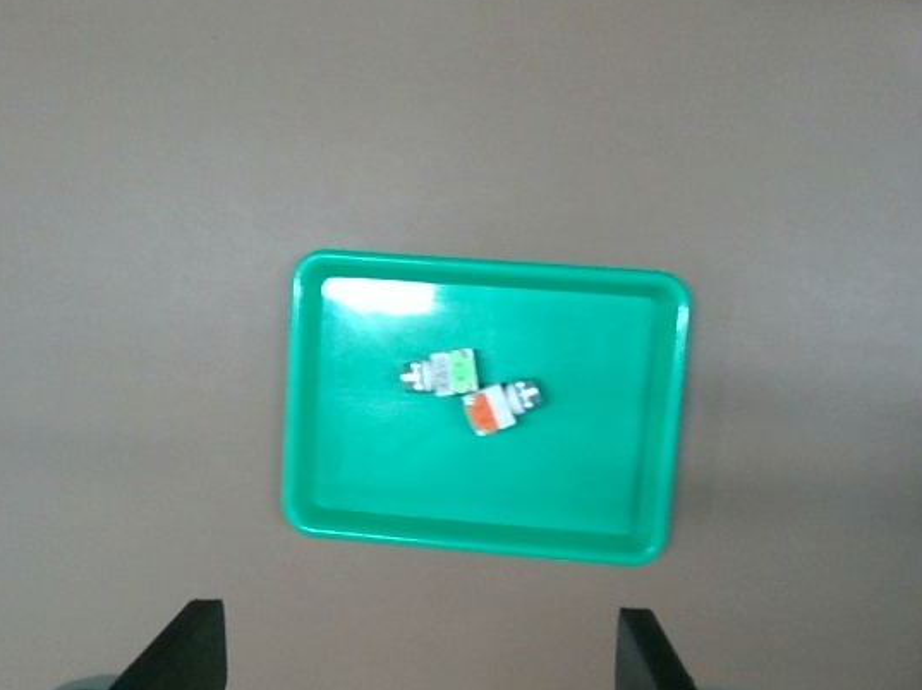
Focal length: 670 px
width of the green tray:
340mm
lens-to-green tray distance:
607mm
